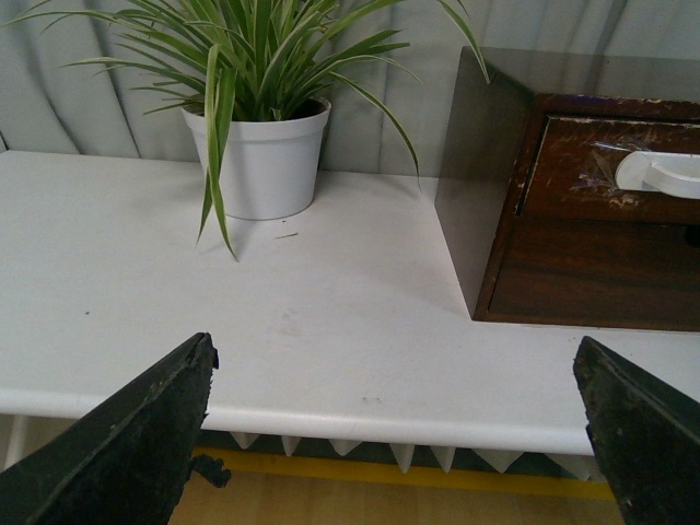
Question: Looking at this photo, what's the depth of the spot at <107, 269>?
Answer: 45.3 centimeters

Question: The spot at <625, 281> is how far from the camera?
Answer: 38.1 centimeters

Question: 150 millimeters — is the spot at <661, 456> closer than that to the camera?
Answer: yes

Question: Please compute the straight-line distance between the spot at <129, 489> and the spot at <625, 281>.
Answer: 41.8 centimeters

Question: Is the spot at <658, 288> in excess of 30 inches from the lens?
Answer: no

